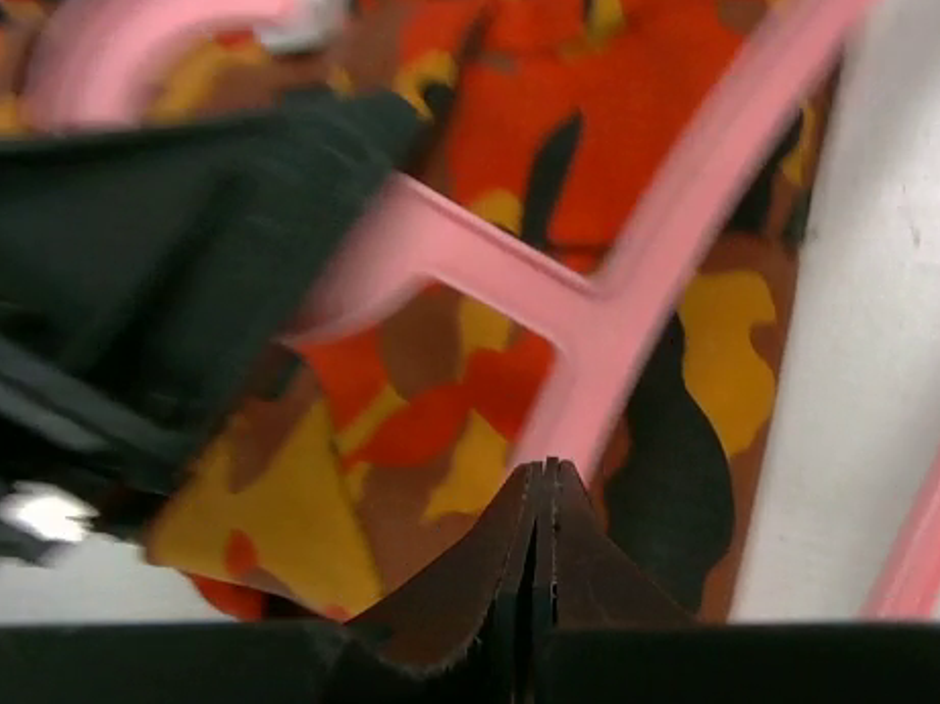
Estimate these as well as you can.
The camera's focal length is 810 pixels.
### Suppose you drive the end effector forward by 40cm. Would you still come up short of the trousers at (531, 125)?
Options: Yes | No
No

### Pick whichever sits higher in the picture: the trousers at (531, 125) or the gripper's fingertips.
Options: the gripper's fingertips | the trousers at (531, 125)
the trousers at (531, 125)

